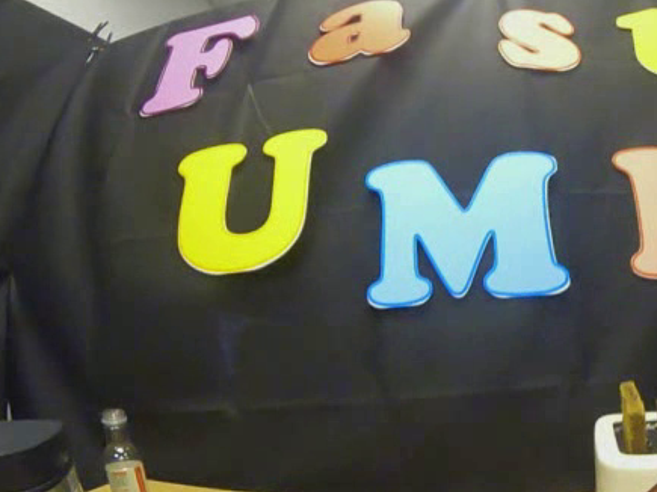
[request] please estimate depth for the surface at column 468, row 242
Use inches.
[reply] The depth is 30.5 in.
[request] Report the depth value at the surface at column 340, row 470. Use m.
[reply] About 0.734 m.
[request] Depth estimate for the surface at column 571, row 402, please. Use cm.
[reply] It's 64.8 cm away.
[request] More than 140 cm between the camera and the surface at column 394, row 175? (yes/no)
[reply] No.
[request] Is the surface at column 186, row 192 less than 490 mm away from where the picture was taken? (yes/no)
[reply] No.
